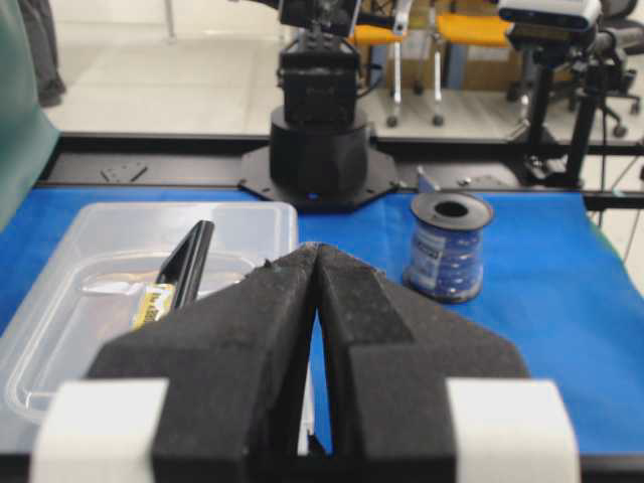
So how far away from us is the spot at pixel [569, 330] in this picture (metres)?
Roughly 0.100 metres.
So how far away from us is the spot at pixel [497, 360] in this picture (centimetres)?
Roughly 6.2 centimetres.
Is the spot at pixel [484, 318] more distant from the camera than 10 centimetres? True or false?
True.
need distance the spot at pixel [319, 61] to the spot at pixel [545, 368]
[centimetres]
Roughly 59.4 centimetres.
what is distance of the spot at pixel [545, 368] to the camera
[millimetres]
Roughly 105 millimetres.
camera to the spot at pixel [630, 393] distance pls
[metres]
Roughly 0.088 metres.
